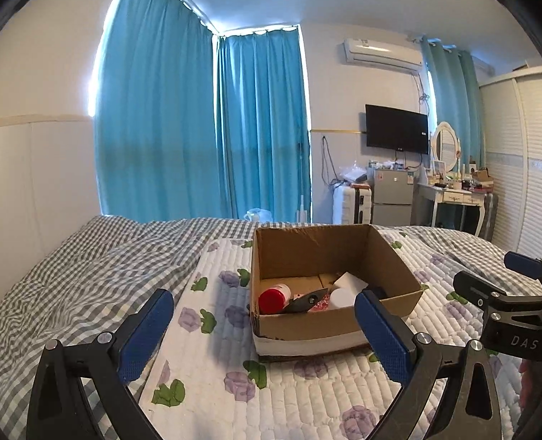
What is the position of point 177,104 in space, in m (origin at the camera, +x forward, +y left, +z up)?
(1.326, 0.657, 0.836)

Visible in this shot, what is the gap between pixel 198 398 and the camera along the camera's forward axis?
0.157 m

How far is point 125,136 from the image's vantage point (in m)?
0.903

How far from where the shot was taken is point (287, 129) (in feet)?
6.838

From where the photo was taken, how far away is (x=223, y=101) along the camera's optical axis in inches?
80.37

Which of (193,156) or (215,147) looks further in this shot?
(215,147)

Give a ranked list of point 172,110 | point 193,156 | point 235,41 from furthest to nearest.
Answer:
point 235,41 → point 193,156 → point 172,110

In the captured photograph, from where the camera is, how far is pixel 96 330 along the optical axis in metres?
0.152

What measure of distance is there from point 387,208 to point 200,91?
75.04 inches

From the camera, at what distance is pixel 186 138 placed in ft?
4.872

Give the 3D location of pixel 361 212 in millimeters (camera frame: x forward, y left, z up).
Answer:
(1709, -742, 63)

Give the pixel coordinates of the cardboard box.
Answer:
(329, 288)

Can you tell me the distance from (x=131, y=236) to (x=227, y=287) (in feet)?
1.388

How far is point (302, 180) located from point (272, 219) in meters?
0.507

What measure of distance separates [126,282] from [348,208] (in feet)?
5.548

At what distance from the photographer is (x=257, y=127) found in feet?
6.932

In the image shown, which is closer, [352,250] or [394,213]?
[352,250]

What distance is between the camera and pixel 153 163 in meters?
1.155
